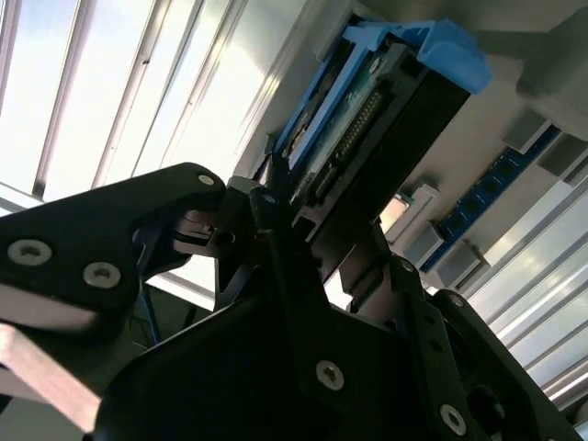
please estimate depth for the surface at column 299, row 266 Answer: 9.2 centimetres.
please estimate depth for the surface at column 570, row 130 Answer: 11.2 centimetres.
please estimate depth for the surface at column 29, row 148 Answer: 26.5 centimetres.
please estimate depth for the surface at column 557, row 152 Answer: 24.4 centimetres.
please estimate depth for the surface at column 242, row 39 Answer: 22.7 centimetres.
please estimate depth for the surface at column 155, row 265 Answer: 10.2 centimetres.
